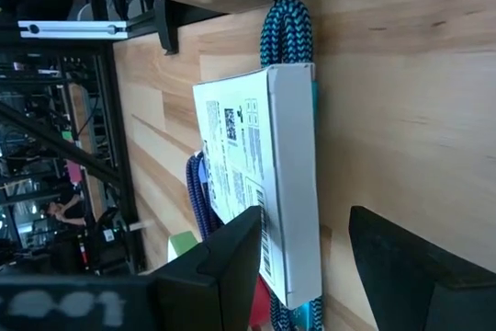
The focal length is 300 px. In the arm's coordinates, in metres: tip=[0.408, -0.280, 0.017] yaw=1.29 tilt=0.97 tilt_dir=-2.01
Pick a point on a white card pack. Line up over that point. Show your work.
White card pack: at (259, 175)
Spot straight below the gripper: (307, 220)
Error right in the image ≈ -0.010 m
Error up in the image ≈ 0.017 m
Image right, in the arm's axes = (cos(yaw), sin(yaw)) = (cos(1.29), sin(1.29)) = (0.277, 0.961)
Image up, in the arm's axes = (-sin(yaw), cos(yaw)) = (-0.961, 0.277)
Move = error right × image right + error up × image up = -0.010 × (0.277, 0.961) + 0.017 × (-0.961, 0.277) = (-0.019, -0.005) m
Target = tip + move = (0.408, -0.280) + (-0.019, -0.005) = (0.389, -0.285) m
Distance to move = √((-0.019)² + (-0.005)²) = 0.01965 m
Lined up already (within 0.02 m)? 0.01965 < 0.02, so yes
